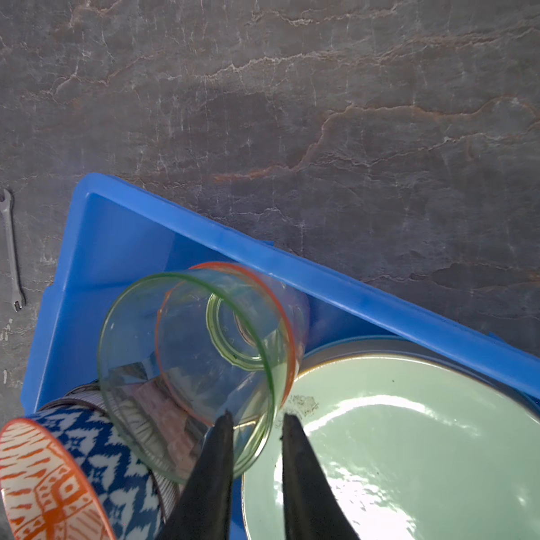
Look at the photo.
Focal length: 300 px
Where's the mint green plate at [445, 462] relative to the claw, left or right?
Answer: Right.
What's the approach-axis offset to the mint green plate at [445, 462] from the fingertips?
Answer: 45 mm.
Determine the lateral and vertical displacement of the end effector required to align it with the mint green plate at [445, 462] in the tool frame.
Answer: 111 mm to the right, then 90 mm down.
